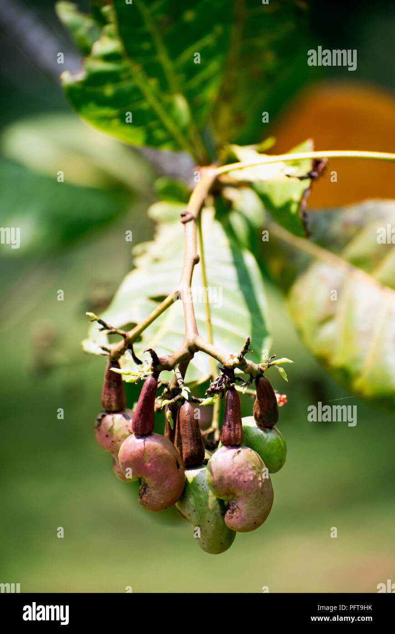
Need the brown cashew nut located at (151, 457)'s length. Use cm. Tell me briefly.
About 5.6cm, I think.
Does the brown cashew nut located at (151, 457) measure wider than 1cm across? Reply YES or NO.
YES.
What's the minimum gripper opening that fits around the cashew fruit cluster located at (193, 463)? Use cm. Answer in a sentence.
I'd put it at 8.3cm.
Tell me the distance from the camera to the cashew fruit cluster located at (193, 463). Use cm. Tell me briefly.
Maybe 32.5cm.
